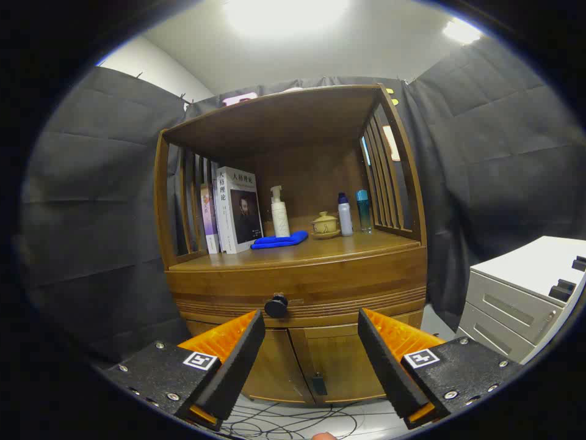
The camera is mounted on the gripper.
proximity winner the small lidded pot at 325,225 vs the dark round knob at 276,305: dark round knob
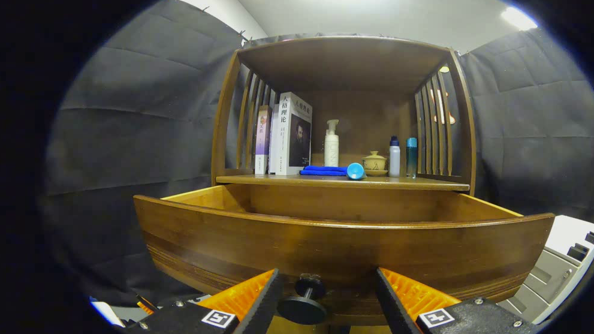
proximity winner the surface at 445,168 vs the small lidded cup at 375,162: surface at 445,168
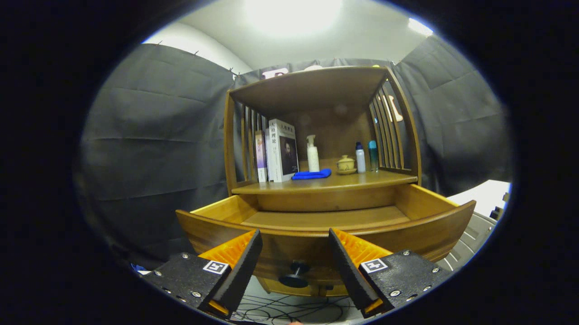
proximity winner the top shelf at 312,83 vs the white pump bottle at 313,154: top shelf
